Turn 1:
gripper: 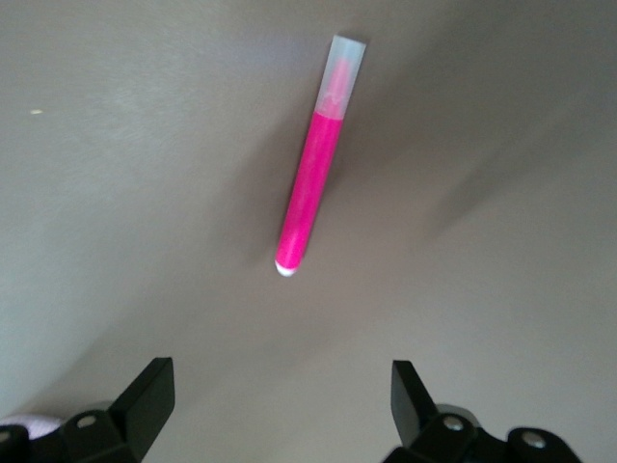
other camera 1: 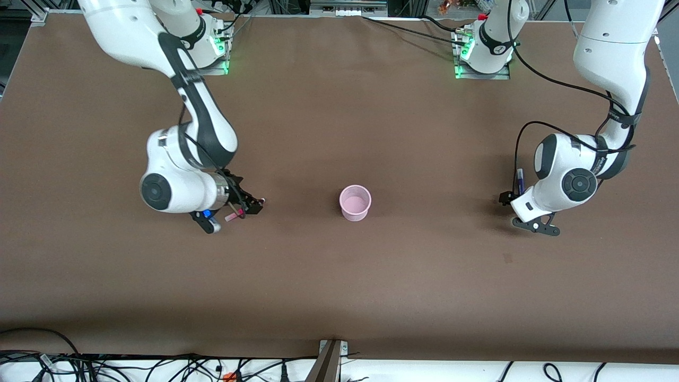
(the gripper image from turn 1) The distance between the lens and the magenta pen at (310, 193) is 20.7 cm.
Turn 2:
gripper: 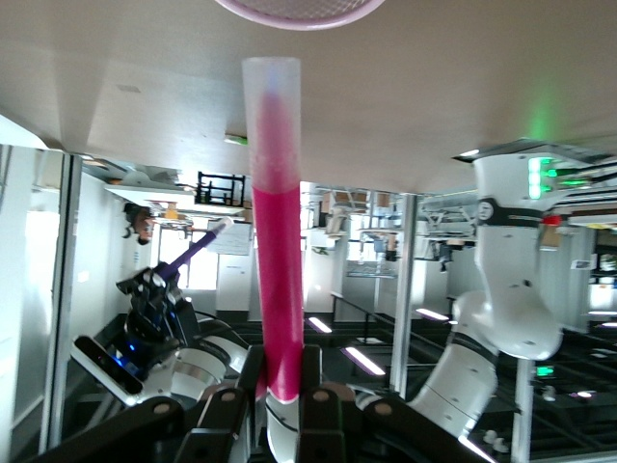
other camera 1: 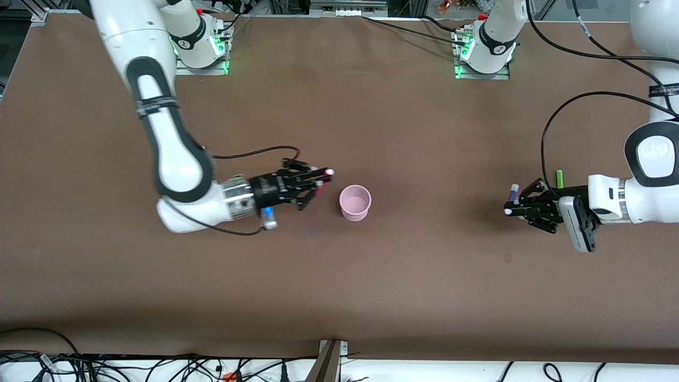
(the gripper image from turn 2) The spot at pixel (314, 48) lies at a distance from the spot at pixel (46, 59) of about 34.6 cm.
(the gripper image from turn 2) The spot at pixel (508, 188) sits 70.2 cm from the camera.
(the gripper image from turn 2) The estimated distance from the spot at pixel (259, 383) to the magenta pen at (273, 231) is 6.1 cm.
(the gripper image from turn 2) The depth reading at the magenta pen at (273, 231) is 11.8 cm.
